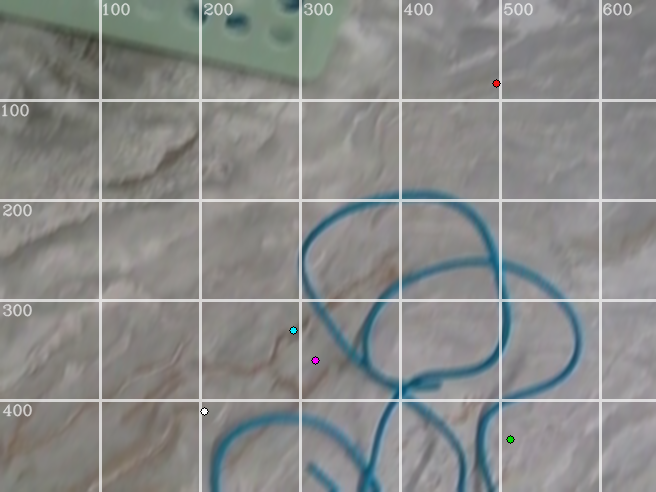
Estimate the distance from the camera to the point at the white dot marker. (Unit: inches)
~8.5 inches
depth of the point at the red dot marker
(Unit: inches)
~11.9 inches
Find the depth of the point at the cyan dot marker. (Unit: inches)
~9.2 inches
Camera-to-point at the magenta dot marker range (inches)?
~9.1 inches
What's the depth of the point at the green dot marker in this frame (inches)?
~9.1 inches
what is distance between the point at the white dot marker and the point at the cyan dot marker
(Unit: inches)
~1.5 inches
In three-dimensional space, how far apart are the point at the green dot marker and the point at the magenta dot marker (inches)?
~2.4 inches
